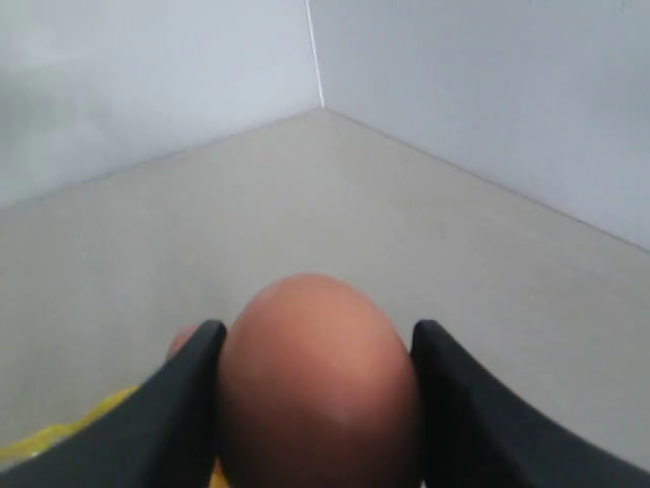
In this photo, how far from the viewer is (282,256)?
0.47m

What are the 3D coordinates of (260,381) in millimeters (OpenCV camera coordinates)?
(-11, 29, 91)

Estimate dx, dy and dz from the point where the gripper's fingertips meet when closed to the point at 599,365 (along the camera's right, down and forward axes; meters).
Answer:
(0.164, 0.052, 0.178)

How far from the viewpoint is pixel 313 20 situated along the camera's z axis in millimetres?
752

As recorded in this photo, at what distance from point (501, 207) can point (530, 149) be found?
0.06 m

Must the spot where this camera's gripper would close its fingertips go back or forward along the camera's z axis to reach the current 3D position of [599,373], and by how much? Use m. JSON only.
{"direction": "forward", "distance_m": 0.173}

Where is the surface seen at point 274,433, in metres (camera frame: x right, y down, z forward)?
(-0.008, 0.037, 0.087)

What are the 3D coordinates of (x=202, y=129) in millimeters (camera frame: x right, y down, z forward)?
(-181, -141, 755)

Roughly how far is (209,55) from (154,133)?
5.37 inches

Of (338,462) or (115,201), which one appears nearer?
(338,462)

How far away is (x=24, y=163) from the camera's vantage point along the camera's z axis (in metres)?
0.67

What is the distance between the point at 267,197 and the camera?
581mm

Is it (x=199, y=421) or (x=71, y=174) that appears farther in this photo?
(x=71, y=174)

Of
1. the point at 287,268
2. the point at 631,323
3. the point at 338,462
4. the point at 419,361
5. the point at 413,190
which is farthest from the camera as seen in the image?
the point at 413,190

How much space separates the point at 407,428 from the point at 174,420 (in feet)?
0.14

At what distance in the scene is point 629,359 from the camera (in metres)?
0.30

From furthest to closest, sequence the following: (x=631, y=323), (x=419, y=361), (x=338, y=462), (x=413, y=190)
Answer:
(x=413, y=190), (x=631, y=323), (x=419, y=361), (x=338, y=462)

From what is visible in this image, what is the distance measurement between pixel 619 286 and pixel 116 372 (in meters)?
0.37

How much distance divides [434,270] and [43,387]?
30.9cm

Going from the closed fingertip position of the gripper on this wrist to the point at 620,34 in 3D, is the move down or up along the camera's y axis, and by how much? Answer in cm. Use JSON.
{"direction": "up", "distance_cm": 16.2}

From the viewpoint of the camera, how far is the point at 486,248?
1.388 ft

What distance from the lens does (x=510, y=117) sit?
47.0 centimetres

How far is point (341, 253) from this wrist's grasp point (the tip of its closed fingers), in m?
0.33

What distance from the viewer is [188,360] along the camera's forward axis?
0.10 m

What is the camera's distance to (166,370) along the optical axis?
0.09m

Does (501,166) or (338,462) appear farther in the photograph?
(501,166)

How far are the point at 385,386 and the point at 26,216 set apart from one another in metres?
0.68
